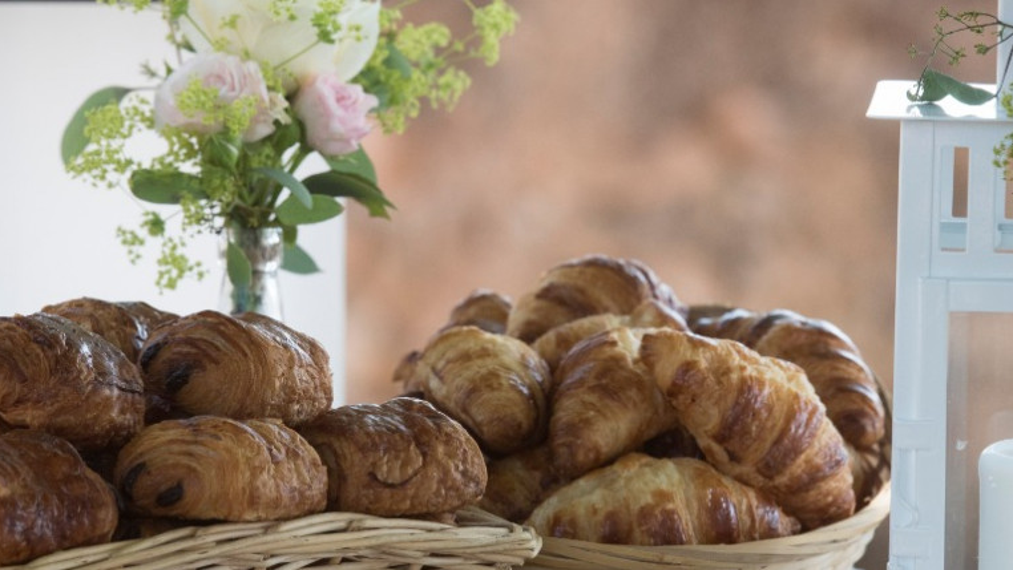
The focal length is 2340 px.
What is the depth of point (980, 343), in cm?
82.0
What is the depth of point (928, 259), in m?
0.815
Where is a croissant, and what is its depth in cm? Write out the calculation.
Pixel: (660, 506)
Endpoints: (539, 506), (800, 525)
Size in the image = √((800 - 539)² + (525 - 506)²) = 262 px
Actual size ≈ 10.3 cm
Distance = focal length × actual size / size in the image = 2340 × 10.3 / 262 = 92.0 cm
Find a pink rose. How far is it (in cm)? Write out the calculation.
Pixel: (227, 93)
Endpoints: (157, 91), (282, 98)
Size in the image = √((282 - 157)² + (98 - 91)²) = 125 px
Actual size ≈ 5.3 cm
Distance = focal length × actual size / size in the image = 2340 × 5.3 / 125 = 99.2 cm
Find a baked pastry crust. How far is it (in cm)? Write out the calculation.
Pixel: (222, 472)
Endpoints: (112, 471), (327, 475)
Size in the image = √((327 - 112)² + (475 - 471)²) = 215 px
Actual size ≈ 7.5 cm
Distance = focal length × actual size / size in the image = 2340 × 7.5 / 215 = 81.6 cm
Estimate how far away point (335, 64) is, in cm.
104.8
